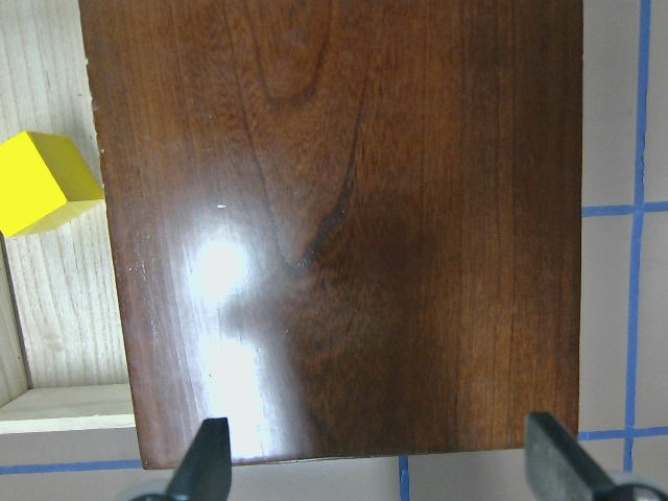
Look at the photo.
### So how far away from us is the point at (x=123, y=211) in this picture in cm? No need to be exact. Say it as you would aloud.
Twenty-six centimetres

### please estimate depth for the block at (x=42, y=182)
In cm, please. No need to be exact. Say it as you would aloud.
Thirty centimetres

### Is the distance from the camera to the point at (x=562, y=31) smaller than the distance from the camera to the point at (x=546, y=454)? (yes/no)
No

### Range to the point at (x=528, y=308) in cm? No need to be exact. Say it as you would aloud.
Twenty-seven centimetres

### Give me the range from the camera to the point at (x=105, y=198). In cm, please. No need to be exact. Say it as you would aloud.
Twenty-six centimetres

